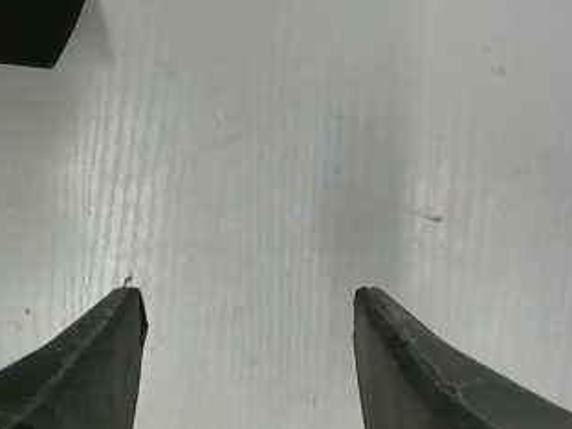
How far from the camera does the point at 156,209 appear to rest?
24.2 centimetres

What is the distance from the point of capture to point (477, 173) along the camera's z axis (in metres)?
0.232

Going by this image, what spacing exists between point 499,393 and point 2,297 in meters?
0.205

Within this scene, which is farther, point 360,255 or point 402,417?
point 360,255

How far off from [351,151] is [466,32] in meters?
0.051

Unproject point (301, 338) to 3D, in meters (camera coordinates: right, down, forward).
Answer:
(0.005, 0.042, 0.245)

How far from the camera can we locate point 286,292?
24.3cm

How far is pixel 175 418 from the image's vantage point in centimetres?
25.3

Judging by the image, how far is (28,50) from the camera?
0.211 m

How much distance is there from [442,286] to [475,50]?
0.251ft

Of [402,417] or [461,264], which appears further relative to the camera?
[461,264]

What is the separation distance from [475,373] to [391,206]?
5.48 inches

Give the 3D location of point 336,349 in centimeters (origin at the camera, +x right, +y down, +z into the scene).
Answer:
(1.7, 4.6, 24.4)

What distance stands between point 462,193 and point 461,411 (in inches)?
6.15

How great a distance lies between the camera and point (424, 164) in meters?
0.233

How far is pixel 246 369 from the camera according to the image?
248mm

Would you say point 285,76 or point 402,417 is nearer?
point 402,417

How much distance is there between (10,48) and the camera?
211mm

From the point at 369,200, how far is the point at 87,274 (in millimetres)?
101

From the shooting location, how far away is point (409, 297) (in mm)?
240

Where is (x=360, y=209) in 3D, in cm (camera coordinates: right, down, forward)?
(2.4, -0.1, 23.7)
